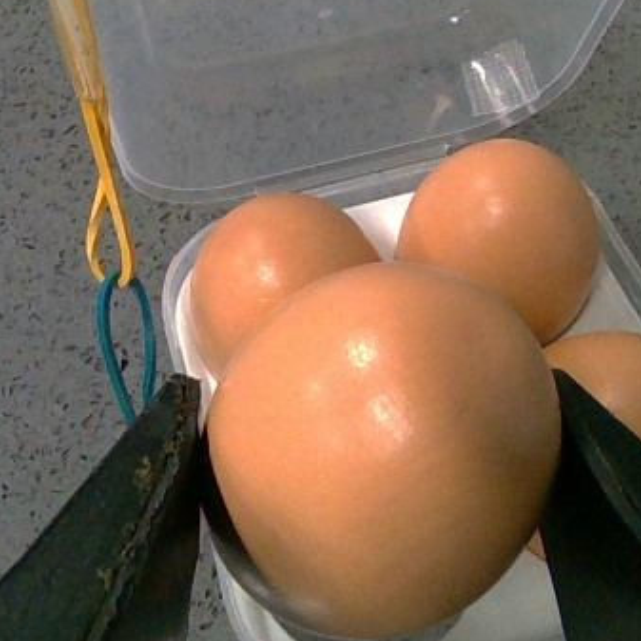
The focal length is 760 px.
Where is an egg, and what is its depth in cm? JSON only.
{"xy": [505, 213], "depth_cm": 14.6}
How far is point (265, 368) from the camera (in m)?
0.083
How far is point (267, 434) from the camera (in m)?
0.079
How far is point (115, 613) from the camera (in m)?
0.064
